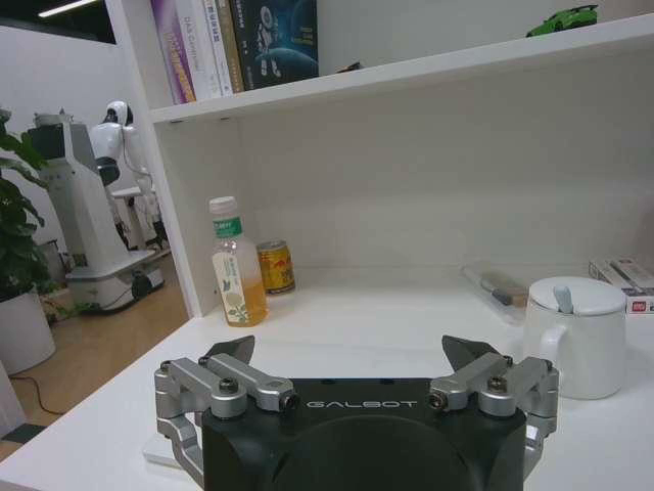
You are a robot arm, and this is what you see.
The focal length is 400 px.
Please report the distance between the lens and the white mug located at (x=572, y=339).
approx. 14.5 inches

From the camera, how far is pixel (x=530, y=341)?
approx. 16.3 inches

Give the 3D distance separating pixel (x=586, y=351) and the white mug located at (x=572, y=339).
approx. 0.7 inches

